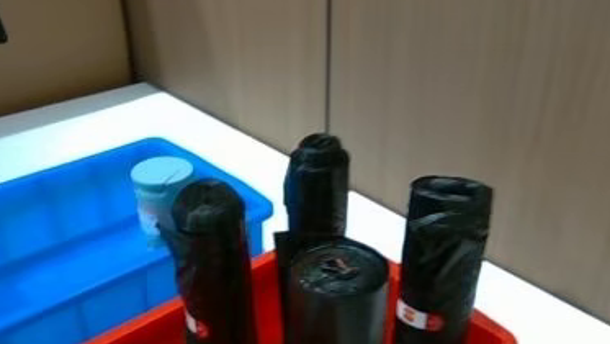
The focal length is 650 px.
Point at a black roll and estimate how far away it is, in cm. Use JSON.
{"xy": [448, 207], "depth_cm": 33.7}
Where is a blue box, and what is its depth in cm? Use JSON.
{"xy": [23, 267], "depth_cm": 53.6}
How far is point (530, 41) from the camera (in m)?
0.48
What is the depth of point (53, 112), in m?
0.82
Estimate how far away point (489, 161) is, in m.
0.54
